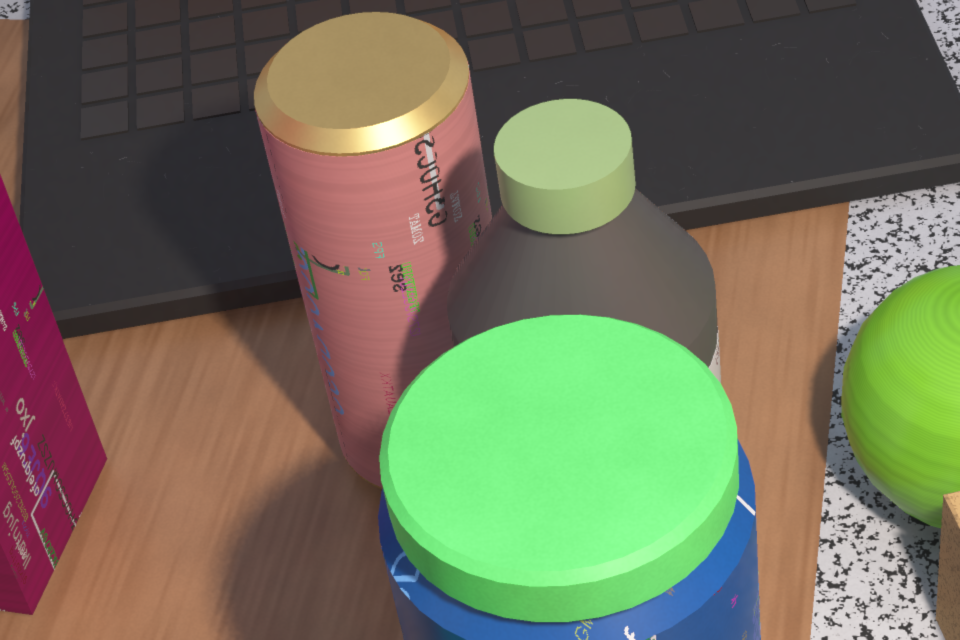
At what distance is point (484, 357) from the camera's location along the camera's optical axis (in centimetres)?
42.2

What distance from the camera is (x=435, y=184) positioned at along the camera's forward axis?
50.1 cm

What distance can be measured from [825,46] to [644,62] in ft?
0.20

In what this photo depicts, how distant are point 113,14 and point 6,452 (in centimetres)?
24.3

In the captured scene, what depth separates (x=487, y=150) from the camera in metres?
0.66

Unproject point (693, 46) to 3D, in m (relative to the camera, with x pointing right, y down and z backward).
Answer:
(0.071, -0.091, -0.689)

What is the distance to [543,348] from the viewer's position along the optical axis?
1.384 ft

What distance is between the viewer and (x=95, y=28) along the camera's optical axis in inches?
28.91

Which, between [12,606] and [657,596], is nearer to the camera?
[657,596]

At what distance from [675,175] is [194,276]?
152 mm

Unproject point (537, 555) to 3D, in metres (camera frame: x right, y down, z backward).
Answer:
(0.011, 0.044, -0.385)

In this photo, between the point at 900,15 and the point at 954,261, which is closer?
the point at 954,261

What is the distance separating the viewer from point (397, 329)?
529 millimetres

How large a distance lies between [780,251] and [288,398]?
0.512 feet

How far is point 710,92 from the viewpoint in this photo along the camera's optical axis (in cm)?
67.1

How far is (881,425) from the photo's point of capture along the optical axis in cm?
52.0

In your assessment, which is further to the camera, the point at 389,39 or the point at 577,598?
the point at 389,39
